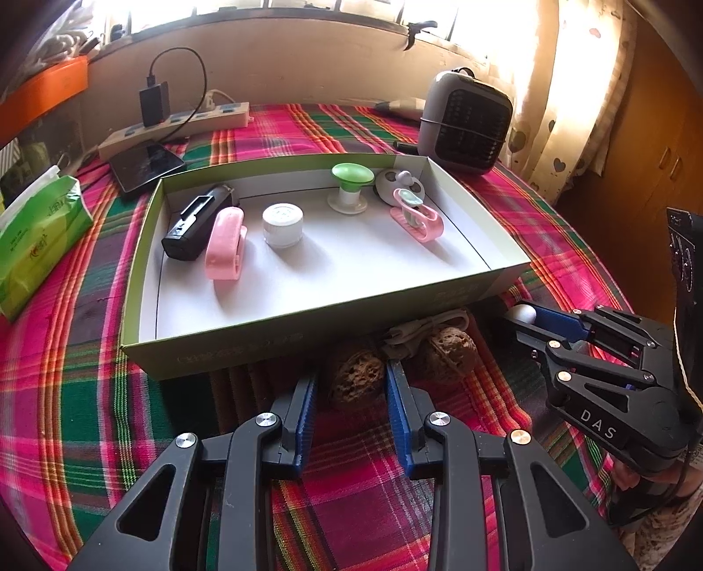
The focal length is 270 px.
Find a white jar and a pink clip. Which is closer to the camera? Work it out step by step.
White jar: pixel (283, 225), depth ~ 15.9 cm
Pink clip: pixel (224, 248), depth ~ 13.7 cm
Compare the depths: 13.7 < 15.9
Answer: pink clip
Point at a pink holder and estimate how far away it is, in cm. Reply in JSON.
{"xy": [414, 215], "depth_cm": 19.2}
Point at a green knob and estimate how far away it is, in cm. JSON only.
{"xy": [349, 184], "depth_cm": 18.7}
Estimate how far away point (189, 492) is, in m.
0.046
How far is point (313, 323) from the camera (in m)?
0.114
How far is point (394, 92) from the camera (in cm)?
47.9
